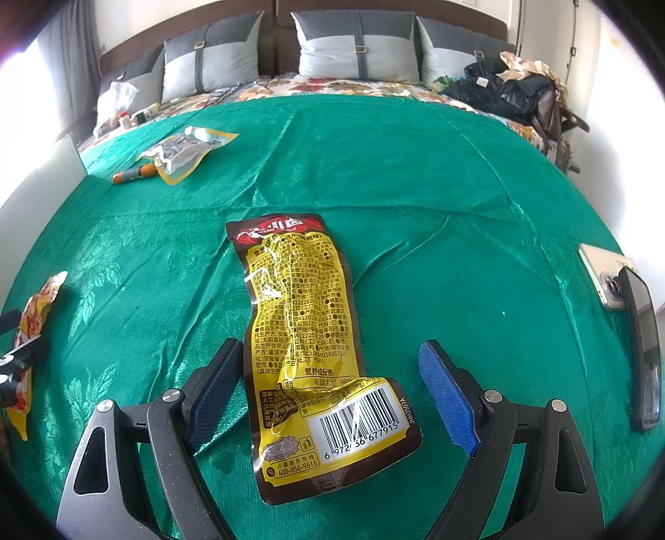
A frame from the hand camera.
Is point (368,259) at a shallower depth than the crinkled yellow-brown packet at (307,345)? (Y/N) -> N
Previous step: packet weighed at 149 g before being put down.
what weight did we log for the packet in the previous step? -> 149 g
how far away is point (269,300) from the camera in this shot
Tell me briefly. -> Depth: 4.7 inches.
From where the camera sits, does point (249,248) lie nearer than point (284,72)? (Y/N) -> Y
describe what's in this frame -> A gripper's open jaws are either side of a food packet on a green cloth, with other packets and phone-like devices around and a bed with grey and white pillows behind.
For point (364,242) and point (348,419), whose distance to the camera is larger? Answer in a sentence. -> Point (364,242) sits farther back.
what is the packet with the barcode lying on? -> the green cloth
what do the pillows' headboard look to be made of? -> brown leather or similar padded material
